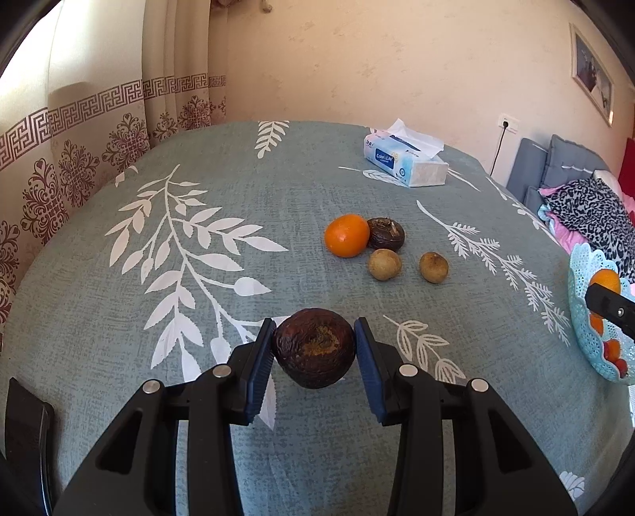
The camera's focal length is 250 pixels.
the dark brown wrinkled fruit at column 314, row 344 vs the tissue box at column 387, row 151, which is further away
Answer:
tissue box
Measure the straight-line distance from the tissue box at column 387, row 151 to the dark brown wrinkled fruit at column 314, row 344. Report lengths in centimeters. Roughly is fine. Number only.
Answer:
34
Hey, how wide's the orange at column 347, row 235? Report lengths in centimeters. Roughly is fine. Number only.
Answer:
4
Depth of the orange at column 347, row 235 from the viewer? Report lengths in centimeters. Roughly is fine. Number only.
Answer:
20
